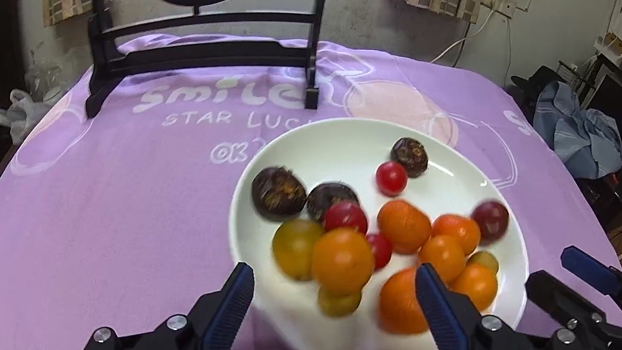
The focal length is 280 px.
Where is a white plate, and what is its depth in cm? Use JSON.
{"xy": [343, 149], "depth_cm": 27.7}
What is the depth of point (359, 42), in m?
0.942
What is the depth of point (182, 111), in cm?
29.6
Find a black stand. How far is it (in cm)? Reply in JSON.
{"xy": [113, 65], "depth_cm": 30.0}
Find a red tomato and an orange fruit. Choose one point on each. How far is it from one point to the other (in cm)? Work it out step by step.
Red tomato: pixel (391, 178), depth ≈ 24.6 cm
Orange fruit: pixel (404, 224), depth ≈ 19.6 cm
Offset in the image plane ≈ 3.7 cm
Depth offset = 24.6 - 19.6 = 5.0 cm
Distance = sqrt(offset in the image plane^2 + depth offset^2) = sqrt(3.7^2 + 5.0^2) = 6.2 cm
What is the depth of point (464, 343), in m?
0.067
